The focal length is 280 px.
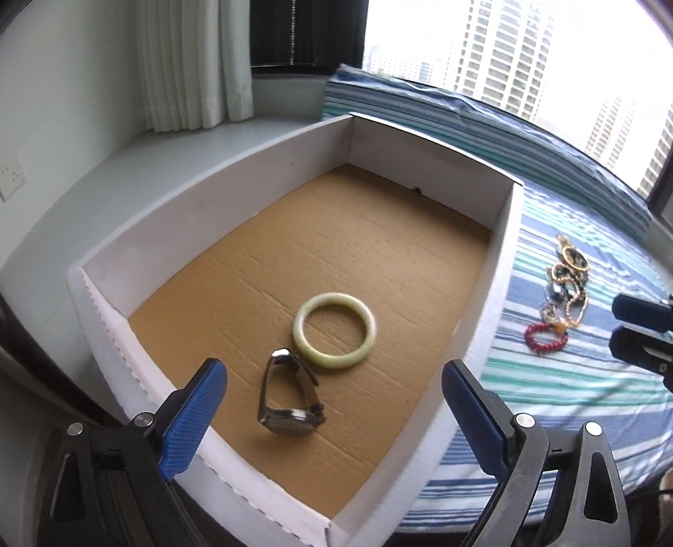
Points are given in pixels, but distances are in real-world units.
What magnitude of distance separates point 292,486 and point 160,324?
0.598ft

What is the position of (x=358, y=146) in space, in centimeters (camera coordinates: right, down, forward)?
(3.6, -20.0, 40.6)

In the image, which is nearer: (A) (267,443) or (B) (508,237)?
(A) (267,443)

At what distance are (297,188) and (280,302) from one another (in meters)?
0.191

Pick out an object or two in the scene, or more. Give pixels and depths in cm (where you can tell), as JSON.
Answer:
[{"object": "metal wristwatch", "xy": [289, 401], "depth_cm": 18.9}, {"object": "grey window sill", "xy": [110, 176]}, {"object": "white cardboard box", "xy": [425, 157], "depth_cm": 35.4}, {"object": "pale green bangle", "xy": [299, 336]}]

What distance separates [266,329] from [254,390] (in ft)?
0.180

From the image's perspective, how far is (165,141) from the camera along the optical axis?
1.705 ft

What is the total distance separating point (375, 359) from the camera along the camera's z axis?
8.56 inches

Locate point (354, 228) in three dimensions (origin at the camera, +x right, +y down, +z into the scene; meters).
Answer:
(0.020, -0.052, 0.322)

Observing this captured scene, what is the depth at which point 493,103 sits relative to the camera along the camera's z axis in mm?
596

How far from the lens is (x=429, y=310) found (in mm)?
253

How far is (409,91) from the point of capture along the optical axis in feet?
1.700

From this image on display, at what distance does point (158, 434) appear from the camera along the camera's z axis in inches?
2.30

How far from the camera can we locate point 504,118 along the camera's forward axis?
0.497 meters

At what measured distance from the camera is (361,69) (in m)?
0.540

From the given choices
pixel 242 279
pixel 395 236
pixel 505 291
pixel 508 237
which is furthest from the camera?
pixel 395 236

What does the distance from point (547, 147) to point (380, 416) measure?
2.278 feet

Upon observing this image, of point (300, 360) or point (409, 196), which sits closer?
point (300, 360)
